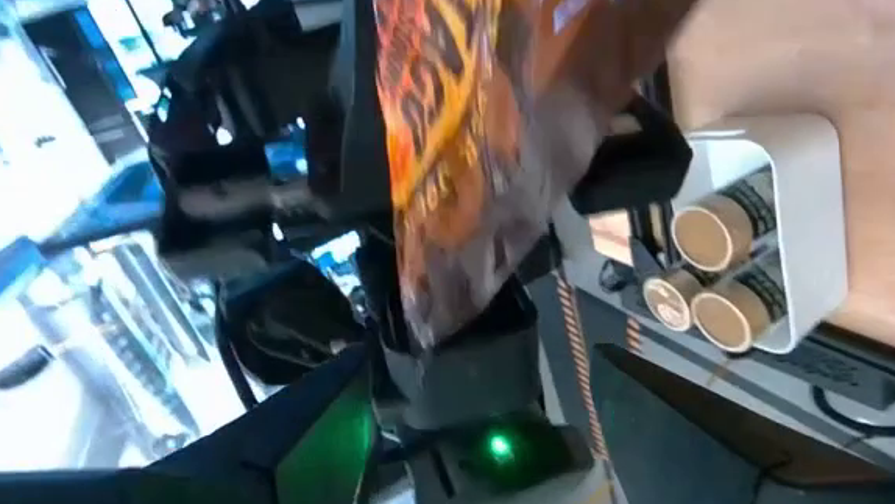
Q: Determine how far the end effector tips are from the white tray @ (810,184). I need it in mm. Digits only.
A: 381
